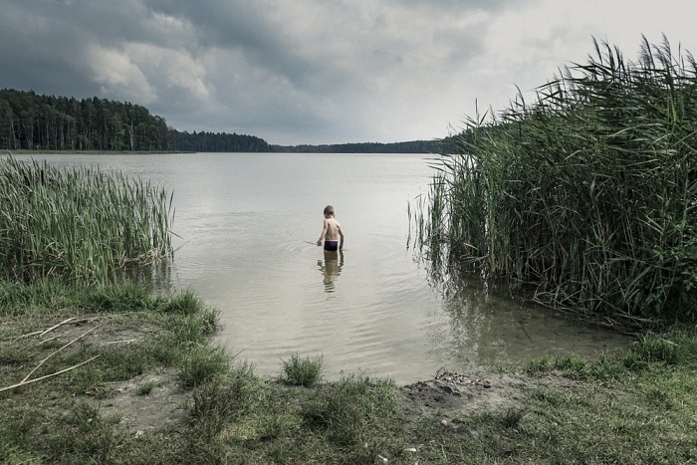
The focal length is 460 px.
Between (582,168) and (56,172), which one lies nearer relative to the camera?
(582,168)

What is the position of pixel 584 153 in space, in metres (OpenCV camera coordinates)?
(3.78, -1.26, 7.30)

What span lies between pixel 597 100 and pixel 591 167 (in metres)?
1.03

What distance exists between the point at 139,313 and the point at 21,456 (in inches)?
139

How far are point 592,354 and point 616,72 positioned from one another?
4.27 metres

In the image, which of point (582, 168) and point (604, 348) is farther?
point (582, 168)

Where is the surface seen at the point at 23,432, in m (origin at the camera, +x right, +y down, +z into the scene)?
(-2.51, 1.54, 3.52)

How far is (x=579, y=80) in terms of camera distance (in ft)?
23.2

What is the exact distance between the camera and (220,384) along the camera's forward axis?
4.37 metres

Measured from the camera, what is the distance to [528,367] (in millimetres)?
5176

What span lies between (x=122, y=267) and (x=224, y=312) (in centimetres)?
417

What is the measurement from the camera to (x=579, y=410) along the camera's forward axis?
398 centimetres

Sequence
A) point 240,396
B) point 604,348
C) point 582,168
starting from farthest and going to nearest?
point 582,168 > point 604,348 > point 240,396

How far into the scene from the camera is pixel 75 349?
5215 mm

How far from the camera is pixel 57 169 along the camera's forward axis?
9.79 metres

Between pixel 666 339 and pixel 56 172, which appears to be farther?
pixel 56 172

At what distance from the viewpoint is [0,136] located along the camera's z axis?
257ft

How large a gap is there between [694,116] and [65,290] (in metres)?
9.76

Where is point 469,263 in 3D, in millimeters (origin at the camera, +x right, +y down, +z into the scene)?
(2930, 747, 11062)

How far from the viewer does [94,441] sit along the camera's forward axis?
3.28 meters

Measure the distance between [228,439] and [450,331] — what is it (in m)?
4.66

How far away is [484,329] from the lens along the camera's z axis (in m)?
7.37

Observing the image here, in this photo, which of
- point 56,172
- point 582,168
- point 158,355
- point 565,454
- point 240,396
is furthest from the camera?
point 56,172
